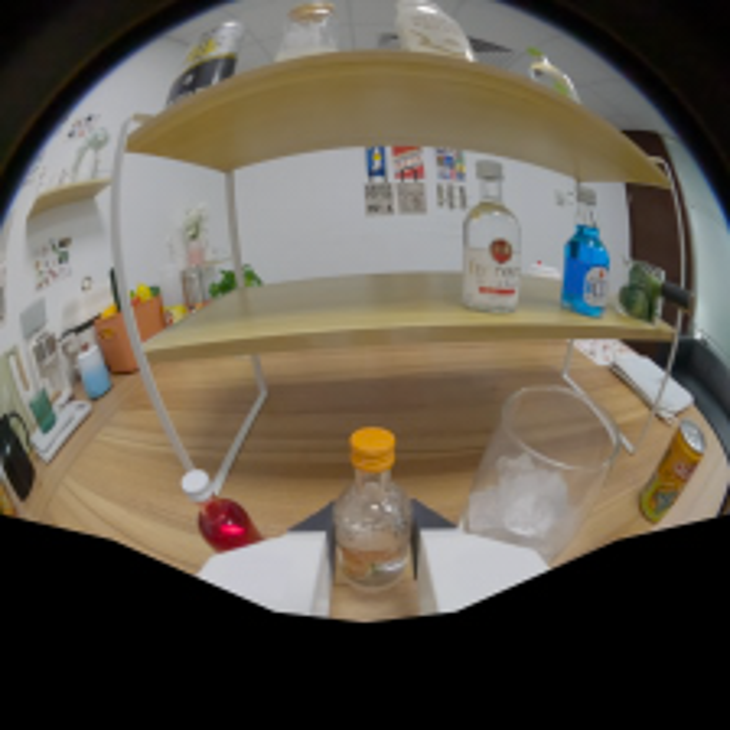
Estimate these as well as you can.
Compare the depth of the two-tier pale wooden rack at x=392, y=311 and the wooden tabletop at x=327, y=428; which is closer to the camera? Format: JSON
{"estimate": "two-tier pale wooden rack"}
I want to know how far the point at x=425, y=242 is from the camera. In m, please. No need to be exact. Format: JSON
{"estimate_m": 1.78}
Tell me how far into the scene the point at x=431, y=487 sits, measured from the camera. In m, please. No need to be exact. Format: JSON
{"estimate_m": 0.24}
